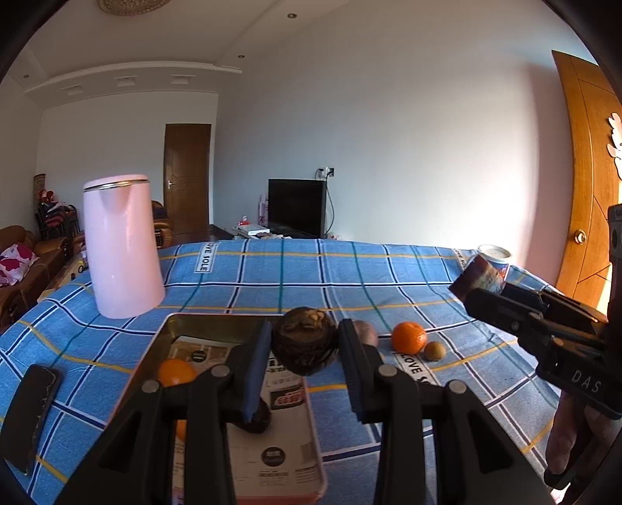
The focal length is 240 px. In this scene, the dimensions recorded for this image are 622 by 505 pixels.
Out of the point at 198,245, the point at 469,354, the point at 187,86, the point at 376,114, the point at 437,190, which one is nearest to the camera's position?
the point at 469,354

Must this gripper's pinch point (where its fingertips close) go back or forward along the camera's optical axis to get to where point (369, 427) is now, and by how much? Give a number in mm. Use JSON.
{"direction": "forward", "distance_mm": 38}

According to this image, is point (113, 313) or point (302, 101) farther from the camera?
point (302, 101)

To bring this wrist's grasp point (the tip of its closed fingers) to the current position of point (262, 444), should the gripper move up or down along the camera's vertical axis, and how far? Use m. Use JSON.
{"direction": "down", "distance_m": 0.110}

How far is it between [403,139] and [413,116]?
0.17 meters

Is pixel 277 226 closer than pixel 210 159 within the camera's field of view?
Yes

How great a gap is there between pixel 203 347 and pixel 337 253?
336 mm

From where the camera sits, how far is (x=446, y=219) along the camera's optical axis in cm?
115.5

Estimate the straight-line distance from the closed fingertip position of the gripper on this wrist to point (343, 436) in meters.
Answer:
0.12

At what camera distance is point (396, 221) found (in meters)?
1.43

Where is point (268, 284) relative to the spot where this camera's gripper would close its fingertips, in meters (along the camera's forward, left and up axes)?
(0.300, 0.064, 0.000)

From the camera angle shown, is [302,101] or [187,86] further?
[187,86]

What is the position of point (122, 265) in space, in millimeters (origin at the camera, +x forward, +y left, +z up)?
(278, 270, 1)

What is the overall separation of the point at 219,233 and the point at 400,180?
3.35m

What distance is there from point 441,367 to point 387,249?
1.079 feet

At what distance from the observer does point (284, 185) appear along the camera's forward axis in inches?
78.74

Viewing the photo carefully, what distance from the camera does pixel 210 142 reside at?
3.78 metres

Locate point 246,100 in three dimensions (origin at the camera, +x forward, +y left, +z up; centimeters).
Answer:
(267.1, 81.1, 232.2)

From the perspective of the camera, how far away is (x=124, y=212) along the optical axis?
261 mm

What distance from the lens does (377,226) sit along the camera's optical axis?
155.1 cm

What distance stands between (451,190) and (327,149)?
1.06m

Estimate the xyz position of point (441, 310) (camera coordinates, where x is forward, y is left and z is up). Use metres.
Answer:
(0.365, -0.242, -0.079)

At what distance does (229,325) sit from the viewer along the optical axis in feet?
0.87

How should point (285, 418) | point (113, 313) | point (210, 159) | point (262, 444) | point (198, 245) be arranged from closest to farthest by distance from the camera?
point (262, 444), point (285, 418), point (113, 313), point (198, 245), point (210, 159)

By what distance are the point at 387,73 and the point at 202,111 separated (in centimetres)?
368.0

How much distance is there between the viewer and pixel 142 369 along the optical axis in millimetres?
163

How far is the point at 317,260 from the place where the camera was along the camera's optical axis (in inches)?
19.01
